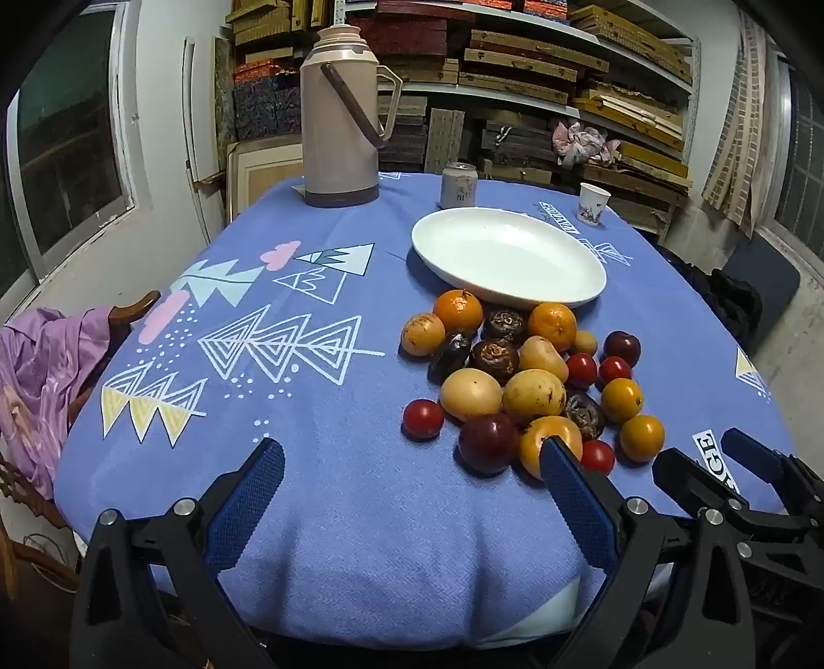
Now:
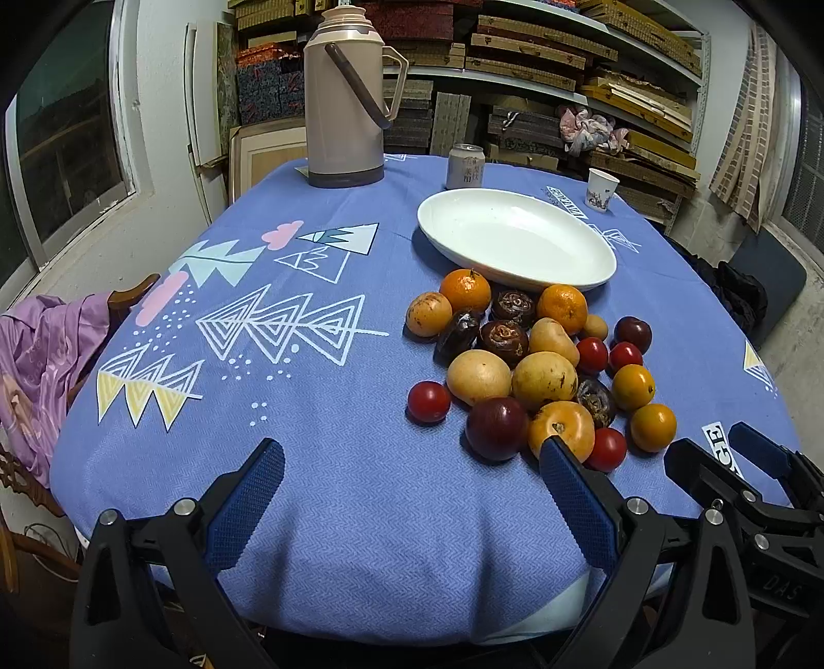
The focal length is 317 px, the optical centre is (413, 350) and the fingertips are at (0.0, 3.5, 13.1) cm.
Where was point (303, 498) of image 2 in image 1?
[304, 510]
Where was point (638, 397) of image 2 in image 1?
[627, 409]
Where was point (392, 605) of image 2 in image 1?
[391, 610]
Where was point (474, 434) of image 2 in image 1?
[467, 448]
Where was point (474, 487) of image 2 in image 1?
[467, 498]
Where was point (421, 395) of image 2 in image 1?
[416, 413]
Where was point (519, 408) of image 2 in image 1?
[509, 423]
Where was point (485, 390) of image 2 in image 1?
[477, 407]
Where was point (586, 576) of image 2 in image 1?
[576, 581]
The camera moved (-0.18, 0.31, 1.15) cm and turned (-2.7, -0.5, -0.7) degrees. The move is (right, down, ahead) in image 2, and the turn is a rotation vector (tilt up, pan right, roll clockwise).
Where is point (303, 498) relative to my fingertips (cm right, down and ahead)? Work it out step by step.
Same point in image 1: (304, 510)
Lens distortion: too large to triangulate
Depth by eye ≈ 16.2 cm
Right of the camera ≈ -6.4 cm
Down from the camera ≈ 8.6 cm
Offset = (right, down, depth) − fingertips = (-6.4, 8.6, 16.2) − (0.0, 3.5, 13.1) = (-6.4, 5.1, 3.1) cm
Between the fingers? no
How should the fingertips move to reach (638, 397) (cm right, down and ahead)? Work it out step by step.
Same point in image 1: (627, 409)
Lens distortion: too large to triangulate
Depth by eye ≈ 19.4 cm
Right of the camera ≈ 17.1 cm
Down from the camera ≈ 3.6 cm
Offset = (right, down, depth) − fingertips = (17.1, 3.6, 19.4) − (0.0, 3.5, 13.1) = (17.1, 0.1, 6.3) cm
Between the fingers? no
